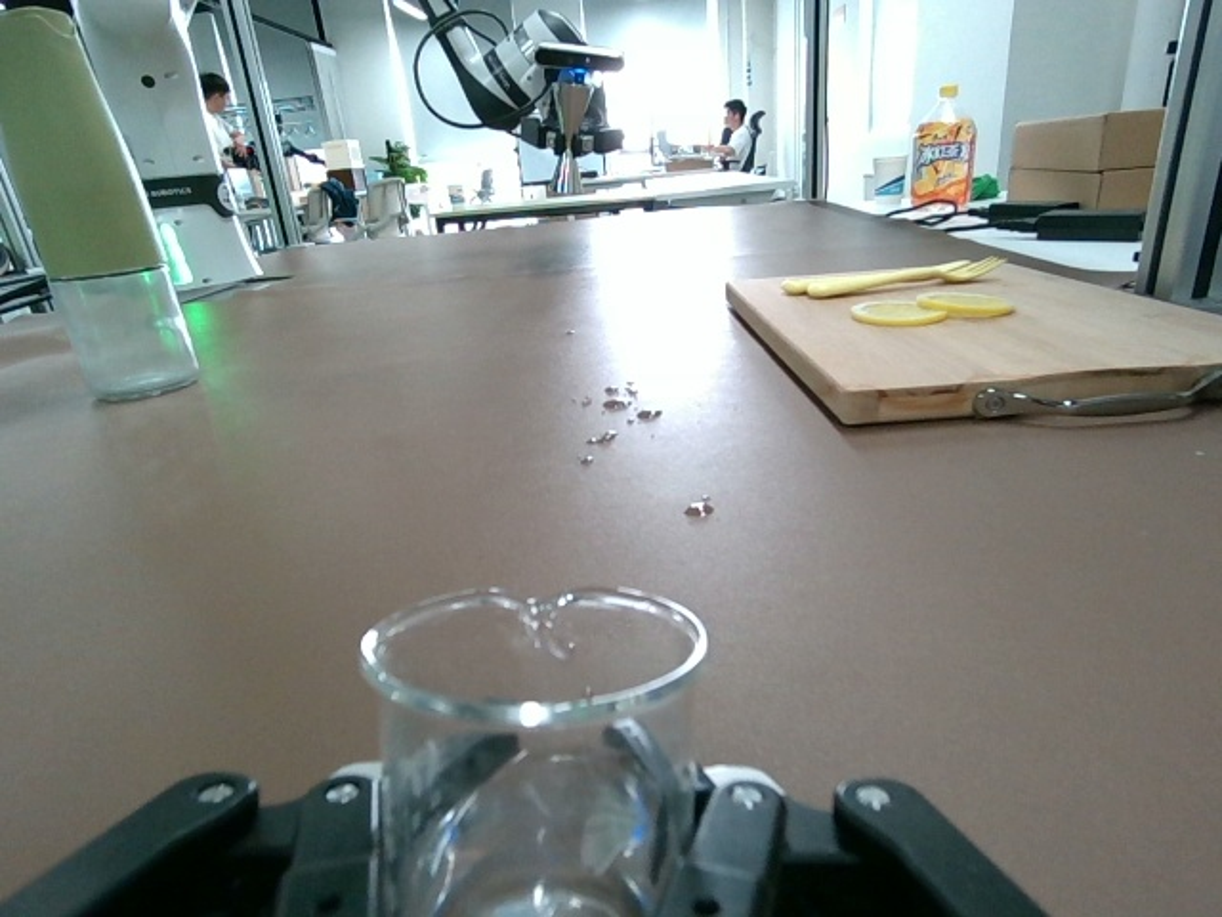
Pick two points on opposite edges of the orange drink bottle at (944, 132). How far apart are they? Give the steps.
True span ~ 19.0 cm
Endpoints: (941, 198), (947, 84)
Span in the image = sqrt((947 - 941)**2 + (198 - 84)**2) = 114 px
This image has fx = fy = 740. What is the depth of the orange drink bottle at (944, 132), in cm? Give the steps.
Depth = focal length * true span / span in the image = 740 * 19.0 / 114 = 123.3 cm
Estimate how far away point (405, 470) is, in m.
0.34
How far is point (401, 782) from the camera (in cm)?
11.1
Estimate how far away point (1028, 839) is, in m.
0.14
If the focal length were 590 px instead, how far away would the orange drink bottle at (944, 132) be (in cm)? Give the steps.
Depth = focal length * true span / span in the image = 590 * 19.0 / 114 = 98.3 cm
